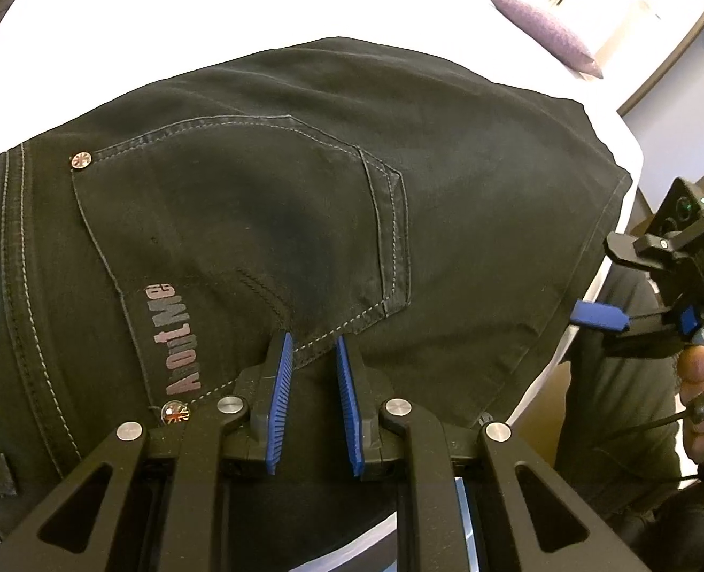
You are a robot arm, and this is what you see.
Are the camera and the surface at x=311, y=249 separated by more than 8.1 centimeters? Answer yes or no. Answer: yes
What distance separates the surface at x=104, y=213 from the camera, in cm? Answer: 12.9 centimeters
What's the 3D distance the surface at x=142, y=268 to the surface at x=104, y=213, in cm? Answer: 3.8 centimeters
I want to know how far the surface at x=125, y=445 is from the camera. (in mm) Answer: 61 millimeters
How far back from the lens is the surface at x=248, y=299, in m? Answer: 0.147 meters
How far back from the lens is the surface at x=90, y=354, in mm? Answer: 108 millimeters
